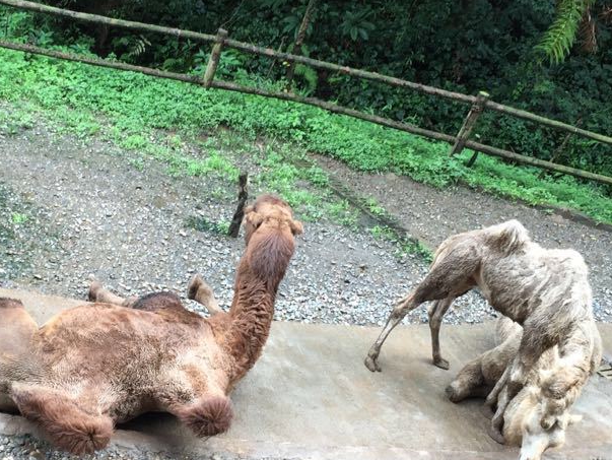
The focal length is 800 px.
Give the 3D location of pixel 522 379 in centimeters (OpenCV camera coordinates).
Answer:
(138, 97, 526)

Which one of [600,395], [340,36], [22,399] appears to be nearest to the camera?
[22,399]

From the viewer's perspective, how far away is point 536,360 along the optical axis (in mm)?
5233

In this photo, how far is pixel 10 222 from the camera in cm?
618

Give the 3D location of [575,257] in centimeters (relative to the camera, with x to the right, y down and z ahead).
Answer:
(180, 19, 555)

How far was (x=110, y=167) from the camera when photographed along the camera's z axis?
25.7 ft

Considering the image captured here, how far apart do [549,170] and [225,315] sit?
26.1 ft

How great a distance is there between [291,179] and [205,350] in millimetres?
4723

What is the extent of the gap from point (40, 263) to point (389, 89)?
27.9ft

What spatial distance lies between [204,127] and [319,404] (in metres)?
5.40

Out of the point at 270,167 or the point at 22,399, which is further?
the point at 270,167

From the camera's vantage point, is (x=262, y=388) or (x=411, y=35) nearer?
(x=262, y=388)

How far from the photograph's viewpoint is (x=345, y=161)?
1002cm

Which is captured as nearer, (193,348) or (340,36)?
(193,348)

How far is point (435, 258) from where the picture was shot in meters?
5.88

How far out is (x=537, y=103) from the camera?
1489 cm

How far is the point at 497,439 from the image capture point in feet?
17.6

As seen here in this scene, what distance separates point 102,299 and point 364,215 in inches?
162

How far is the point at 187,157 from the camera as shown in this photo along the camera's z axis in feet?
28.4

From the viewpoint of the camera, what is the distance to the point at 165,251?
6.63m

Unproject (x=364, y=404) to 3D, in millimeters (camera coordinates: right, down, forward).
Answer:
(381, 1149, 5250)

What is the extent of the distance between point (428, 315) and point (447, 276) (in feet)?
3.39

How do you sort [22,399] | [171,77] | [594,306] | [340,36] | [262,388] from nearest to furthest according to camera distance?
[22,399], [262,388], [594,306], [171,77], [340,36]
